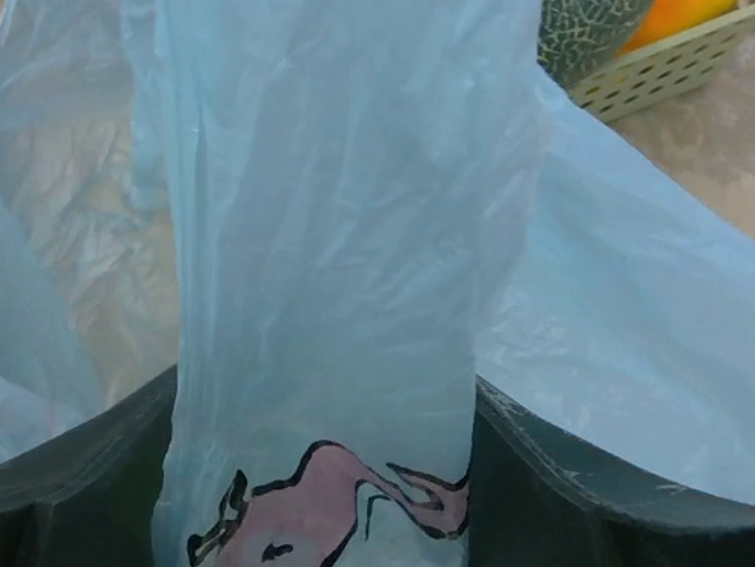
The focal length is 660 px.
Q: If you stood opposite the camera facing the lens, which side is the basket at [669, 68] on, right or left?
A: Left
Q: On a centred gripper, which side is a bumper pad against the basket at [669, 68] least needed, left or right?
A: Left
